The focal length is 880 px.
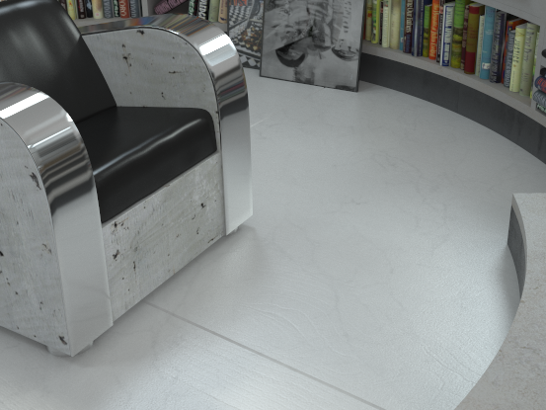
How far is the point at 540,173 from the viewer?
121 inches

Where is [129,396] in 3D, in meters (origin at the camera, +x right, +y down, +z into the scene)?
(-0.34, 0.45, 2.10)

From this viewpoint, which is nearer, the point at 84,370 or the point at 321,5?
the point at 84,370

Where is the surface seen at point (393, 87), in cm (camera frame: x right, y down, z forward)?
(53, -52, 382)

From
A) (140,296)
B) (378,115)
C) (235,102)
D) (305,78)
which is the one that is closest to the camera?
(140,296)

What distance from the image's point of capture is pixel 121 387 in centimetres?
213

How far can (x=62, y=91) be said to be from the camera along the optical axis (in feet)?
8.38

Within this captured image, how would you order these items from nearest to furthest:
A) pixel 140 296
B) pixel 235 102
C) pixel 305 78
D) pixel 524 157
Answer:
pixel 140 296 < pixel 235 102 < pixel 524 157 < pixel 305 78

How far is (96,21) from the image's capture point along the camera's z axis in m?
4.22

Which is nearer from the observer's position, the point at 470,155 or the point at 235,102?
the point at 235,102

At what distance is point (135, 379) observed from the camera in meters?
2.15

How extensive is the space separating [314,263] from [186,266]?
0.38 meters

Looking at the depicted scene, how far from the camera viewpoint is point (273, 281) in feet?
8.25

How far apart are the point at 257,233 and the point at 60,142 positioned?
0.90 metres

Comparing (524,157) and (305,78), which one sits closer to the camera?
(524,157)

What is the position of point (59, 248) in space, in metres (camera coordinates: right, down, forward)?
(-0.49, 0.10, 2.04)

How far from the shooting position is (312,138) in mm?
3378

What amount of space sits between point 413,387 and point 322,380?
217mm

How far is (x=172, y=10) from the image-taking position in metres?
4.37

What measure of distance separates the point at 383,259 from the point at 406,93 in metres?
1.37

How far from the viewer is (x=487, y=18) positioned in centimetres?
331

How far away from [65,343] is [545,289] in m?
1.18

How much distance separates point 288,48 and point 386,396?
216cm
